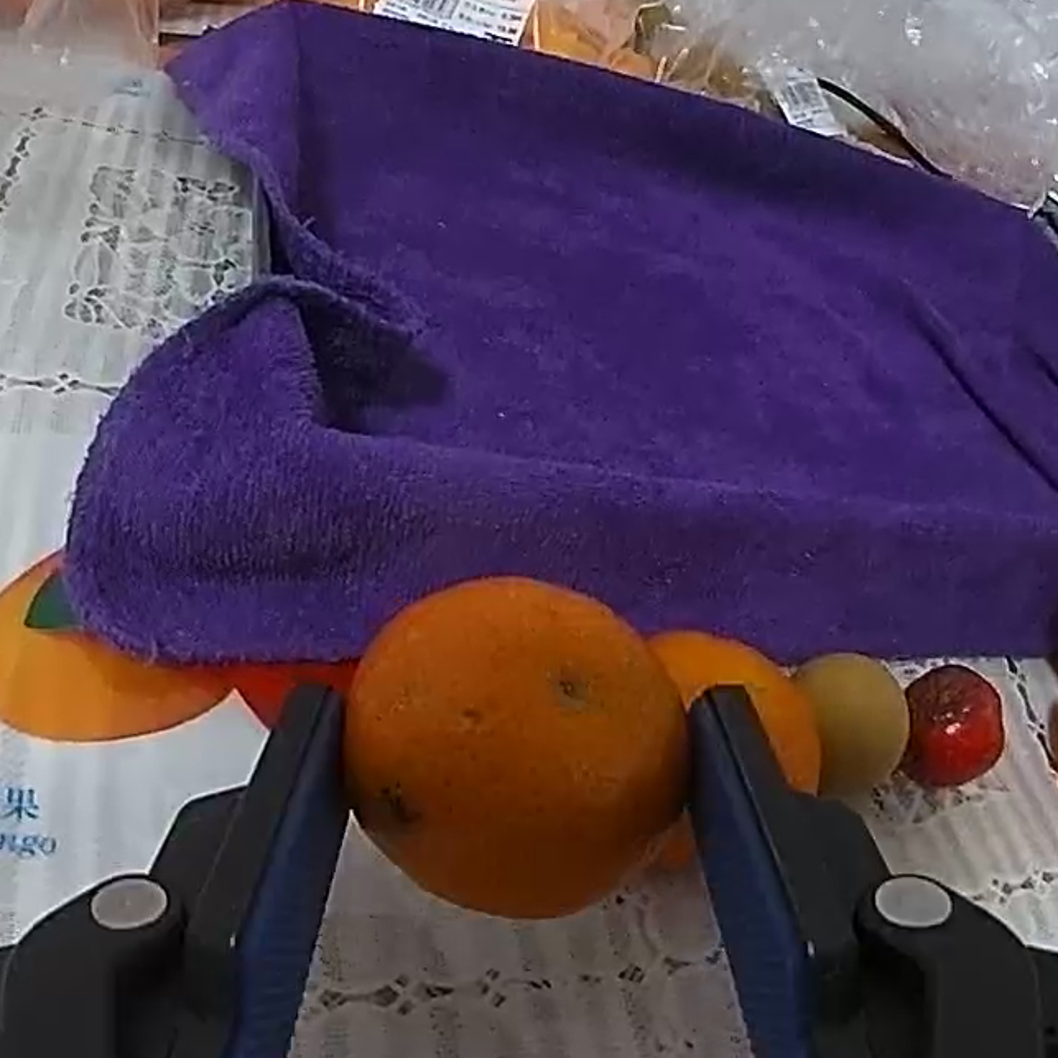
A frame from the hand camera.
Input: Up or down in the image: which way must the purple towel at pixel x=693, y=362 move to reach the round orange at pixel x=510, y=734?
Output: Down
Input: Seen from the camera, does the round orange at pixel x=510, y=734 have to move closer or farther to get over to the purple towel at pixel x=693, y=362?
Output: Farther
Input: In the displayed image, does the small red fruit at pixel x=958, y=734 lie down or up relative to the purple towel at pixel x=693, y=362?
Output: Down
Input: If you use the round orange at pixel x=510, y=734 as a reference, is the purple towel at pixel x=693, y=362 on the left or the right in the photo?
Output: Right
Input: With the round orange at pixel x=510, y=734 as the goal, is the required motion of the small red fruit at pixel x=958, y=734 to the left or to the right in the image?
Output: Left
Input: The purple towel at pixel x=693, y=362 stays put while the small red fruit at pixel x=958, y=734 is moved to it. Is that move closer to the camera or farther from the camera?
Output: Farther
Input: Do you think the round orange at pixel x=510, y=734 is narrow enough for the gripper fingers if they open to 3 inches?
Output: Yes
